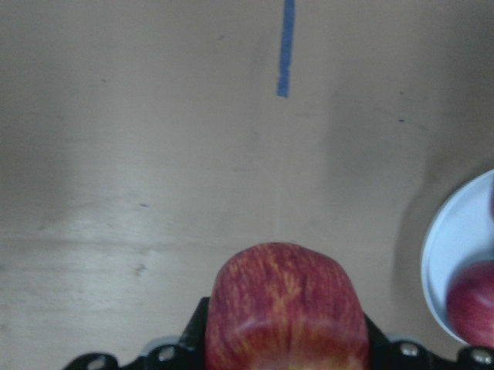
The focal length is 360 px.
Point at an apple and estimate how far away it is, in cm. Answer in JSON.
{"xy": [285, 310], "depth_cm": 10.7}
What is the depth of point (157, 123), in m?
0.30
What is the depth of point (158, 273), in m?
0.32
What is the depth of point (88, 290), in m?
0.32
